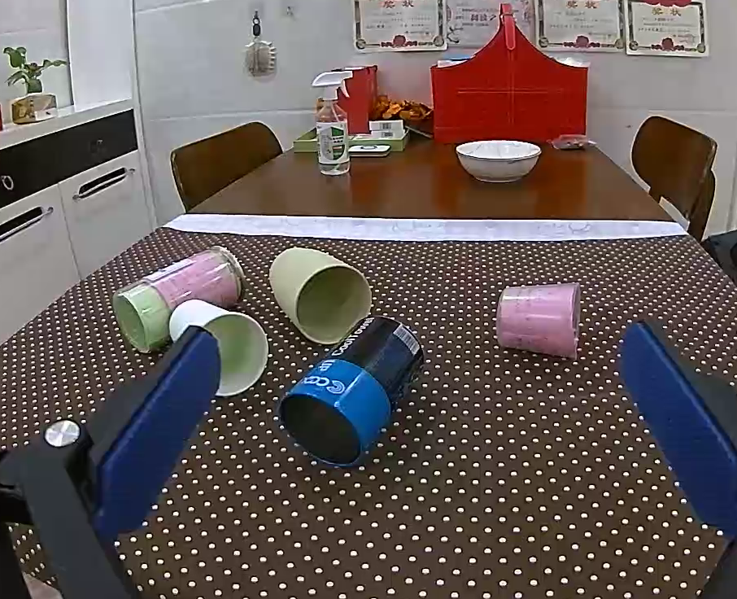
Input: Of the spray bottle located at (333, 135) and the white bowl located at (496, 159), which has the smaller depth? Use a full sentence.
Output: Of the spray bottle located at (333, 135) and the white bowl located at (496, 159), nearest the camera position is the white bowl.
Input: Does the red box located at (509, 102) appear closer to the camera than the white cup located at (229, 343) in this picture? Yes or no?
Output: No
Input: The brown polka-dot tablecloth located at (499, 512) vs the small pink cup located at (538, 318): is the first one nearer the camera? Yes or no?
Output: Yes
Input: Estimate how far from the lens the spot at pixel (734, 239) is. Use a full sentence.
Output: The spot at pixel (734, 239) lies at roughly 0.651 m from the camera.
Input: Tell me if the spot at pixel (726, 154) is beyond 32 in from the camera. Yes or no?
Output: Yes
